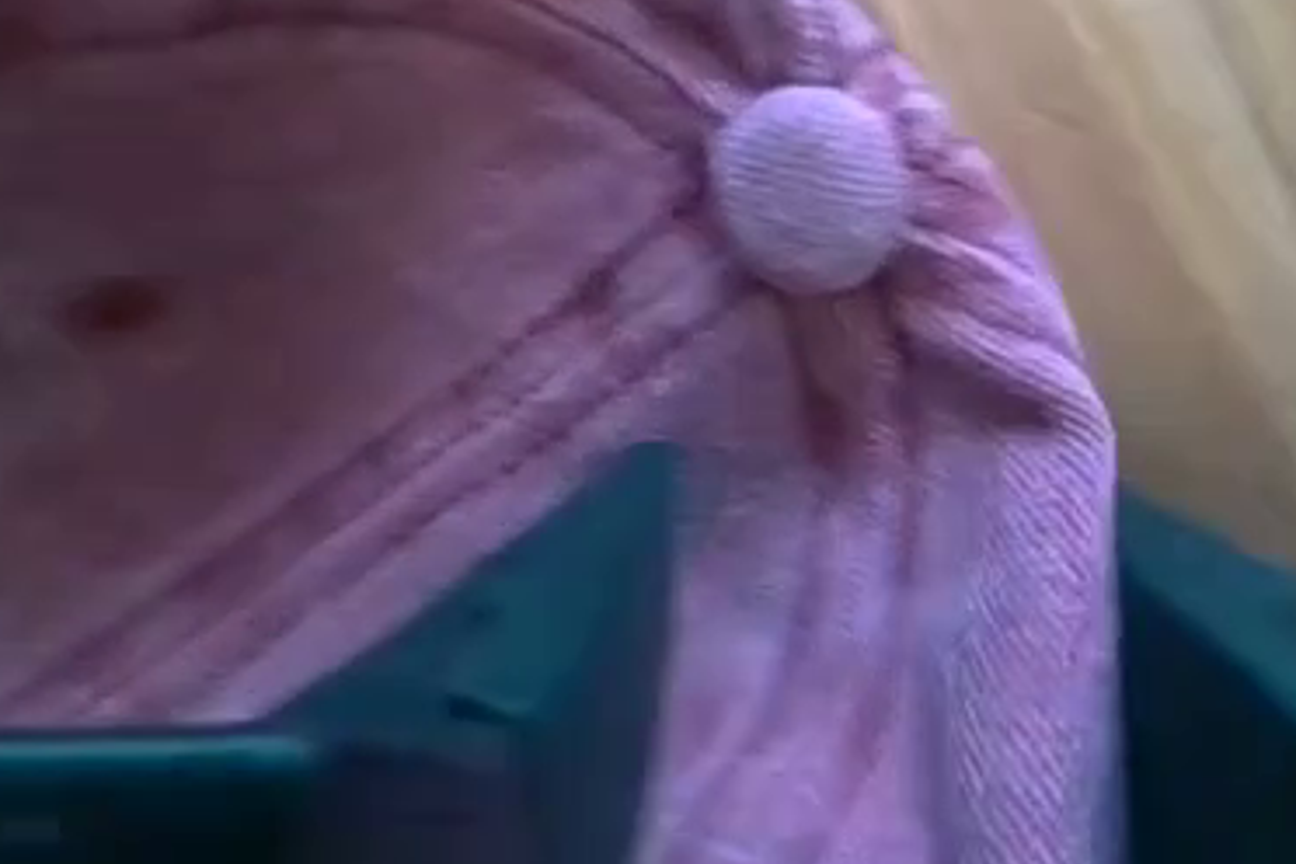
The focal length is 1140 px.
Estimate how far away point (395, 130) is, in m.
0.12
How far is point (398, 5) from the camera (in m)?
0.11
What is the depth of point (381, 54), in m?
0.11
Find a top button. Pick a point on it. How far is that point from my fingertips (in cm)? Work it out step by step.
Where the fingertips would meet: at (857, 487), depth: about 10.9 cm
Top button: at (806, 186), depth: about 10.0 cm
Ahead = object depth - fingertip depth = 10.0 - 10.9 = -0.9 cm
Right of the fingertips: about -0.5 cm
Down from the fingertips: about -2.8 cm
Total distance = sqrt(ahead^2 + right^2 + down^2) = sqrt((-0.9)^2 + (-0.5)^2 + (-2.8)^2) = 3.0 cm
